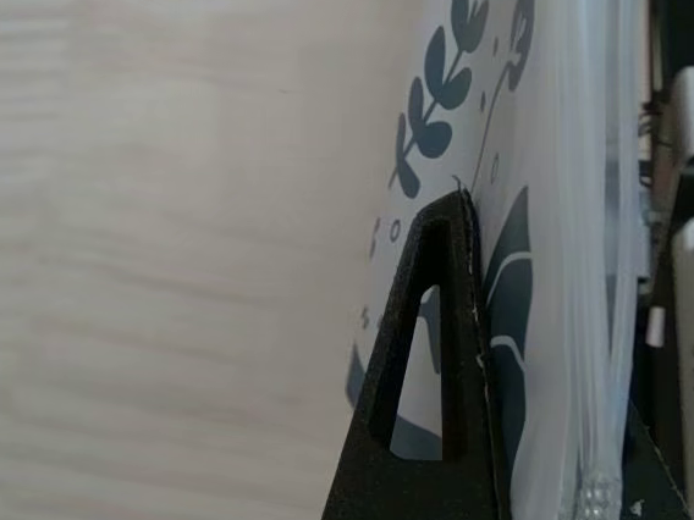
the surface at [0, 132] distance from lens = 24 cm
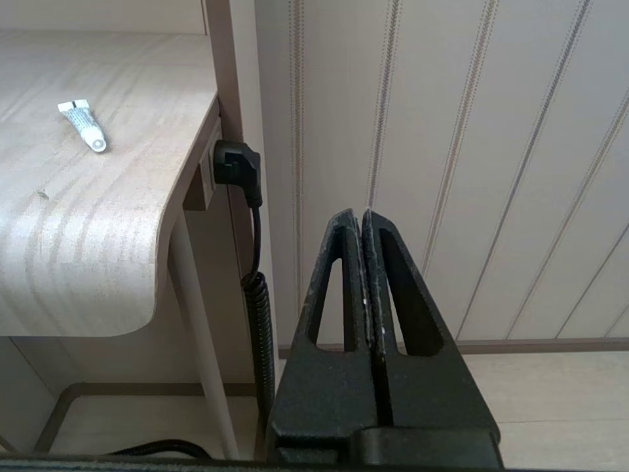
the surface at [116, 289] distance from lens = 23 cm
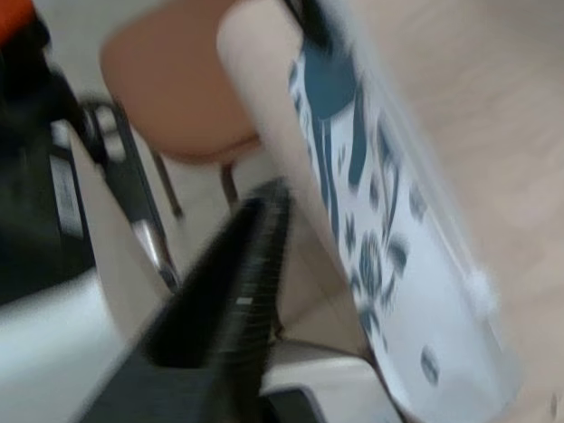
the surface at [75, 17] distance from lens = 223 cm
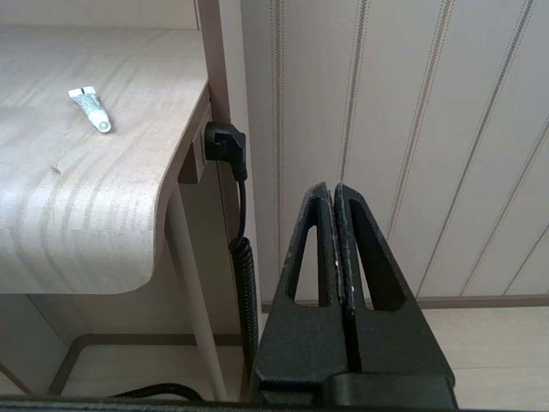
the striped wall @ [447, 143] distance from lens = 69 cm
